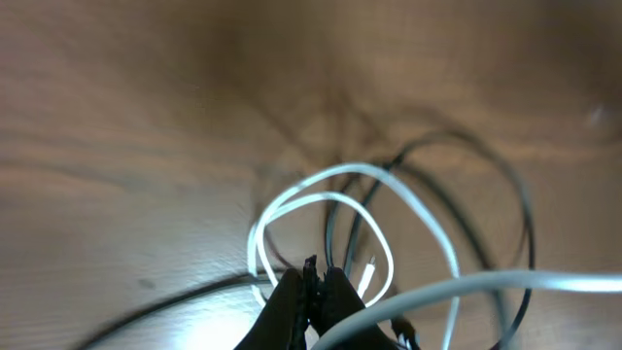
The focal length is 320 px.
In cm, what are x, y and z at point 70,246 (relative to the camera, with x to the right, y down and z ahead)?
(-14.1, 4.1, 18.1)

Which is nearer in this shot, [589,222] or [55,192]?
[55,192]

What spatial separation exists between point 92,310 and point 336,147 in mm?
183

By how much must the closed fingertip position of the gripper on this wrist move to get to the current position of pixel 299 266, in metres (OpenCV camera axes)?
(-0.009, 0.030, 0.125)

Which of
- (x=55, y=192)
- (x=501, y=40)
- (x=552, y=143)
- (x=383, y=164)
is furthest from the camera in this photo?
(x=552, y=143)

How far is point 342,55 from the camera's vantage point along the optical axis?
221 millimetres

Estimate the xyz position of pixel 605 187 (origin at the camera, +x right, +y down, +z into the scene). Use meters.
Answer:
(0.285, 0.011, 0.304)

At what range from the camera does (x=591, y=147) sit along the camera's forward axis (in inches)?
11.65

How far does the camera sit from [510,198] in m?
0.271

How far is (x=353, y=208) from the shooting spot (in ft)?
0.754

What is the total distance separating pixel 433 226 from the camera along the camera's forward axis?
250 mm

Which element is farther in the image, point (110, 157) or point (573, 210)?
point (573, 210)

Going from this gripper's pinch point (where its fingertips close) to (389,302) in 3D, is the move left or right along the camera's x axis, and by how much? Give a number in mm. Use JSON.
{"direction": "right", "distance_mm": 58}

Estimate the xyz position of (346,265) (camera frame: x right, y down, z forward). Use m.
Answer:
(0.024, 0.066, 0.231)

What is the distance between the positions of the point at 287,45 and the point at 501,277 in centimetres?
26.1

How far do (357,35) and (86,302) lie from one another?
24.4 cm

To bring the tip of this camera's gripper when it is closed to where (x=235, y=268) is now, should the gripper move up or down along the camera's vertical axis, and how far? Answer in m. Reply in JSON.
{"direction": "down", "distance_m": 0.028}

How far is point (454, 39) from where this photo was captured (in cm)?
24.7

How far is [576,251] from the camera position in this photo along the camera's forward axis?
0.978 feet

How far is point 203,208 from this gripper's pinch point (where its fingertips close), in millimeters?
127

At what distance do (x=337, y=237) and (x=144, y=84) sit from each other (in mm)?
160

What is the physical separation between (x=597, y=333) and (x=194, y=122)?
1.379 feet

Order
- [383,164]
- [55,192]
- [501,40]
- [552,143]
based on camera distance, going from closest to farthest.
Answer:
[55,192] → [383,164] → [501,40] → [552,143]

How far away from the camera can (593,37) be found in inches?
11.38

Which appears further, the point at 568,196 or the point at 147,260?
the point at 568,196

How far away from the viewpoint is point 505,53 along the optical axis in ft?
0.859

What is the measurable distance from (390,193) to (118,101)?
18.9 cm
